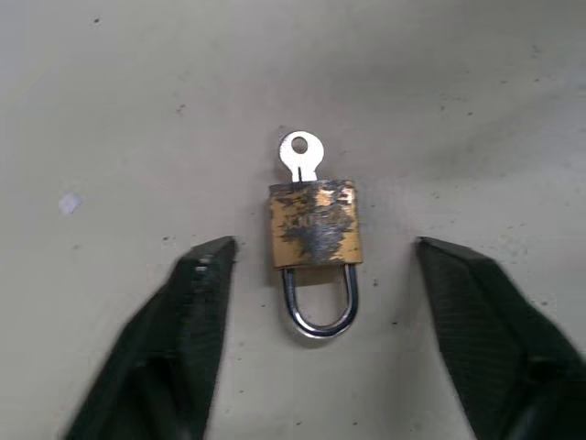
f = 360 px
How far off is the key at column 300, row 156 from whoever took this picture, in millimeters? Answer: Approximately 101 millimeters.
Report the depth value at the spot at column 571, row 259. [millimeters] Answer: Approximately 98 millimeters.
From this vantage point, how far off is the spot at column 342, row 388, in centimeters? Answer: Approximately 9.5 centimeters.
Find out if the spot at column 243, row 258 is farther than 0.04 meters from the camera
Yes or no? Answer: Yes.
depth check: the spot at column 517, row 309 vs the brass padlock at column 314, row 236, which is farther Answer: The brass padlock at column 314, row 236.
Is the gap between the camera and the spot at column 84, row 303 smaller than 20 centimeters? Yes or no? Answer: Yes.
